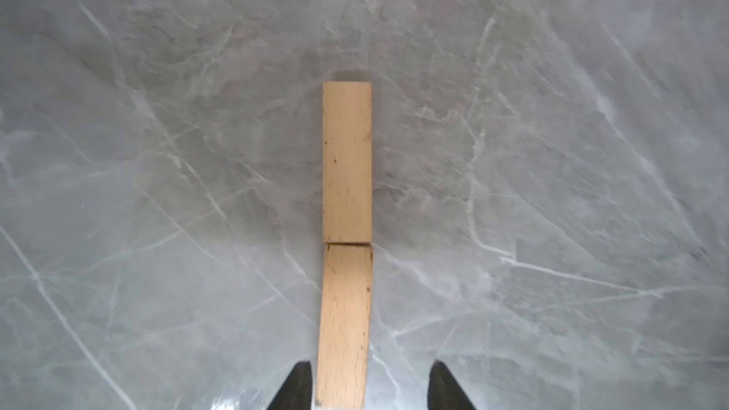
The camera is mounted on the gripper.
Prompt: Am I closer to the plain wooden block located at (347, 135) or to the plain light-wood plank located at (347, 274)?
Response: The plain light-wood plank

